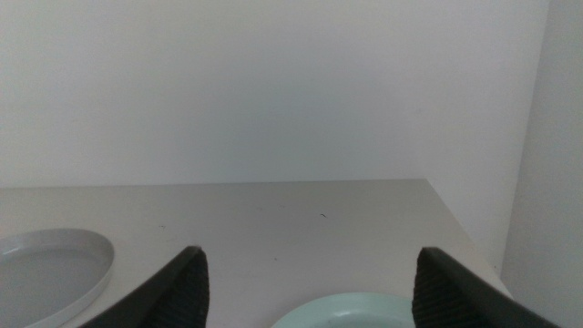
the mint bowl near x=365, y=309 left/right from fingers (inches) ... right: 2.3
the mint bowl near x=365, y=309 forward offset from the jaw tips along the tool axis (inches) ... 7.8
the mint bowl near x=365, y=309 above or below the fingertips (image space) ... below
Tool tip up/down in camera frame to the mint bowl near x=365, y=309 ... down
